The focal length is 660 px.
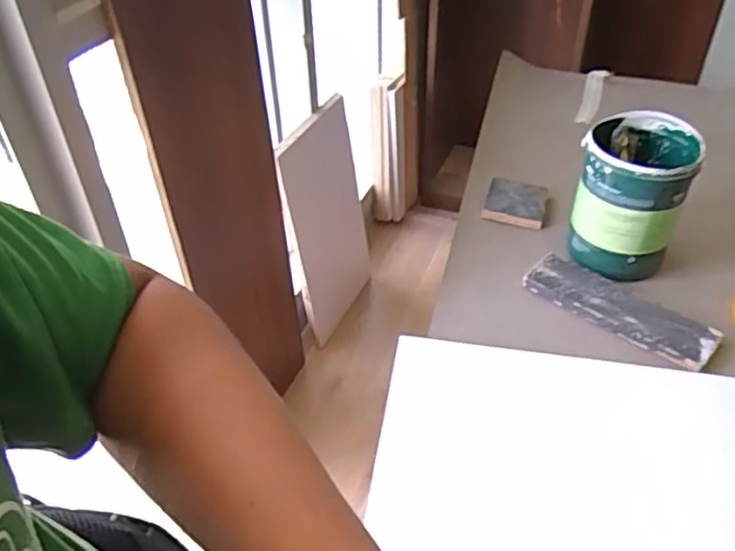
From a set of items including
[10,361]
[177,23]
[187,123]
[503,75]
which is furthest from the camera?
[503,75]

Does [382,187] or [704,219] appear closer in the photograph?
[704,219]

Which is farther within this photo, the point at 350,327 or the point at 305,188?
the point at 350,327

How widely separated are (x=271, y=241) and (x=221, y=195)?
271mm

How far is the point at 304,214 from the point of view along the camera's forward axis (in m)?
1.693

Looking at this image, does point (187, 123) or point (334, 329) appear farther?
point (334, 329)

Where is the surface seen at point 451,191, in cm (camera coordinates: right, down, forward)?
(28.5, -28.6, 224.6)

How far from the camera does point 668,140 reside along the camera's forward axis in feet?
3.477

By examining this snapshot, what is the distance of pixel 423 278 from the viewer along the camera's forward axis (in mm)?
2001

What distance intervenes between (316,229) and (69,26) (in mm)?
909

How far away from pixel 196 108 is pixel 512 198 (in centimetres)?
60.3

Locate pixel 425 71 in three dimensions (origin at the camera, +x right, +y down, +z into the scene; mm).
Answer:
(181, -641, 2071)

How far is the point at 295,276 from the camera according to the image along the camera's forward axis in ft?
5.640

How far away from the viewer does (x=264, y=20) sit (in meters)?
1.408

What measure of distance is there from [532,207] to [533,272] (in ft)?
0.668

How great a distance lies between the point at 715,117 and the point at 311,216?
986 millimetres

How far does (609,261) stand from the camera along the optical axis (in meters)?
1.090

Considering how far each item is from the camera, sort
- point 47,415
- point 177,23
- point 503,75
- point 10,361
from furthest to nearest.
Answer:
1. point 503,75
2. point 177,23
3. point 47,415
4. point 10,361

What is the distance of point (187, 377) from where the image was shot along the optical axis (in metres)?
0.329

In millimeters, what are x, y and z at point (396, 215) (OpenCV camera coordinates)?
(94, -194, 2149)

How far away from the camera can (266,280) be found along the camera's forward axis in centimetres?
159.3

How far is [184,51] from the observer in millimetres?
1079

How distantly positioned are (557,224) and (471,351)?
1.187 feet
